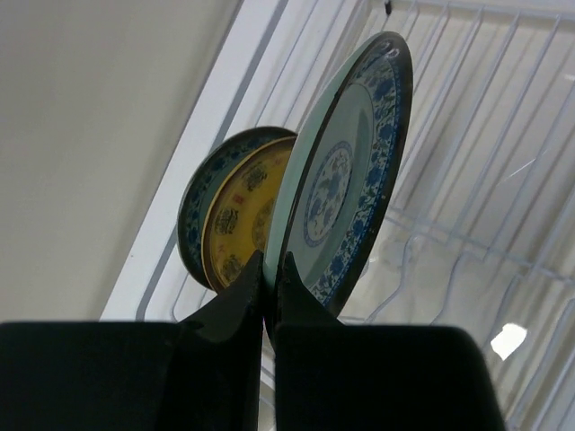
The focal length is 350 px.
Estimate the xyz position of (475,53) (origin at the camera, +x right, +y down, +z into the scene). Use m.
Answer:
(0.177, -0.155, 0.328)

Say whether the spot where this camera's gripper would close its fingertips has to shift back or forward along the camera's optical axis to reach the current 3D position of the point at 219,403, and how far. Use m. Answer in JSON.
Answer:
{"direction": "back", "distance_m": 0.095}

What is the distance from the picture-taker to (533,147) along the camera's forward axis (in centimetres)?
29.6

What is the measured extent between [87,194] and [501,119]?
0.462 m

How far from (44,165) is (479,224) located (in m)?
0.445

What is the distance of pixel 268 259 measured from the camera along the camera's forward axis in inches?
4.49

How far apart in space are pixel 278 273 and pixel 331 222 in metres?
0.083

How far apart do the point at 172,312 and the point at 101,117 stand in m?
0.256

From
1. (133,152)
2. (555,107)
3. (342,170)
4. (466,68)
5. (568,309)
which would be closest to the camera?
(342,170)

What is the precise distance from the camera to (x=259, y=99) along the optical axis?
454mm

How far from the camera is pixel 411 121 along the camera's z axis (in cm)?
34.5

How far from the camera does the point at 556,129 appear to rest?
0.951ft

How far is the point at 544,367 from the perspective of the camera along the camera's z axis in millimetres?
270

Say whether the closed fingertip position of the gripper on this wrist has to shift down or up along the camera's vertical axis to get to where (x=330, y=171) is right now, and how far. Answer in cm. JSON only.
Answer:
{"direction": "up", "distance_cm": 4.0}

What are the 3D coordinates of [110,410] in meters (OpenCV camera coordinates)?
(-0.015, 0.016, 0.029)

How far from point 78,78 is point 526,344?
0.493 metres

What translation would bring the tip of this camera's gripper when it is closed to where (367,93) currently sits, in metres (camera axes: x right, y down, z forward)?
(0.045, -0.078, 0.022)

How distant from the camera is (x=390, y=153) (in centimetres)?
20.5

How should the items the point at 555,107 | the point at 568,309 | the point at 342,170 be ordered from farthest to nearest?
the point at 555,107 → the point at 568,309 → the point at 342,170

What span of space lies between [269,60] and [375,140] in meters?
0.316

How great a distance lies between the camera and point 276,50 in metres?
0.456

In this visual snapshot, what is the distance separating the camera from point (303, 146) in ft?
0.366

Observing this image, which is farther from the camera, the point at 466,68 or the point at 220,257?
the point at 466,68

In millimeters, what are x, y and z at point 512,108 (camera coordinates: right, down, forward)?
(198, -98, 308)

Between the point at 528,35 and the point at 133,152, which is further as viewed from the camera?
the point at 133,152

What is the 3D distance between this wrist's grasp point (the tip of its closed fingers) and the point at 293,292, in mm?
51

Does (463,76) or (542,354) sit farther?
(463,76)
